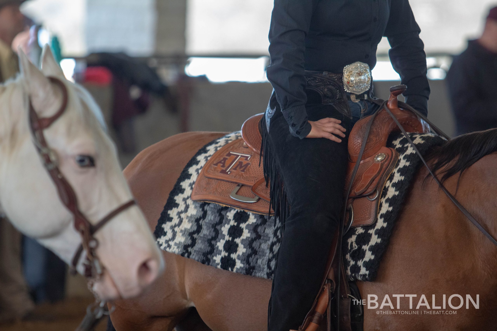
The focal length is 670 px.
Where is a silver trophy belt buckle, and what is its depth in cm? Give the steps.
Location: (357, 78)
Edge pixels: (353, 100), (359, 62)
Size in the image = √((359 - 353)² + (100 - 62)²) = 38 px
Actual size ≈ 12.1 cm
Depth = focal length · actual size / size in the image = 670 · 12.1 / 38 = 213.3 cm
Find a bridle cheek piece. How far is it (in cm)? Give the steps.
Location: (69, 191)
Edge pixels: (49, 77), (100, 276)
Size in the image = √((100 - 49)² + (276 - 77)²) = 205 px
Actual size ≈ 48.2 cm
Depth = focal length · actual size / size in the image = 670 · 48.2 / 205 = 157.5 cm
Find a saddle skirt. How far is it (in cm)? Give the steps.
Location: (250, 182)
Edge pixels: (195, 184), (427, 131)
Size in the image = √((427 - 195)² + (184 - 131)²) = 238 px
Actual size ≈ 76.3 cm
Depth = focal length · actual size / size in the image = 670 · 76.3 / 238 = 214.8 cm
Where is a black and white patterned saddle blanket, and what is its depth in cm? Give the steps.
Location: (263, 232)
Edge pixels: (154, 232), (400, 207)
Size in the image = √((400 - 154)² + (232 - 207)²) = 247 px
Actual size ≈ 78.8 cm
Depth = focal length · actual size / size in the image = 670 · 78.8 / 247 = 213.7 cm
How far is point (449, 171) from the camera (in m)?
1.922
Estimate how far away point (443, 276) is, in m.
1.849
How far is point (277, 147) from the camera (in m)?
2.086
